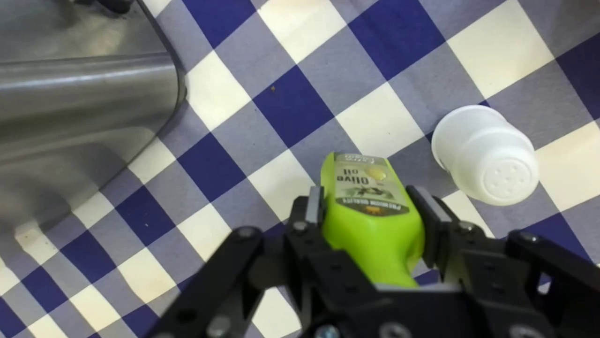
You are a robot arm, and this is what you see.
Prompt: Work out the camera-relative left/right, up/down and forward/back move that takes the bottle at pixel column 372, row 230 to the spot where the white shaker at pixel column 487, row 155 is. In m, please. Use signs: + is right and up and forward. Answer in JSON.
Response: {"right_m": 0.058, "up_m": 0.030, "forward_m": 0.024}

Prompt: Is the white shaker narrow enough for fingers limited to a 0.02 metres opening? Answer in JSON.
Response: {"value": false}

